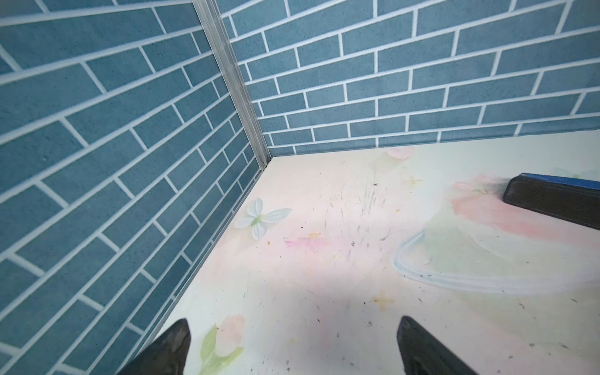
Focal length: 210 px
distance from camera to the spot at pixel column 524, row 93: 14.5 inches.
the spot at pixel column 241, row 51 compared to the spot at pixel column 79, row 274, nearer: The spot at pixel column 79, row 274.
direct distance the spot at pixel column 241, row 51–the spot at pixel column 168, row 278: 17.6 inches.
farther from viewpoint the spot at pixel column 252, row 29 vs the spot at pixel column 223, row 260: The spot at pixel column 252, row 29.
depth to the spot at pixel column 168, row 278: 15.2 inches.
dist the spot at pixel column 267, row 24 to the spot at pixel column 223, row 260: 16.4 inches.
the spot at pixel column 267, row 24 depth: 15.9 inches.
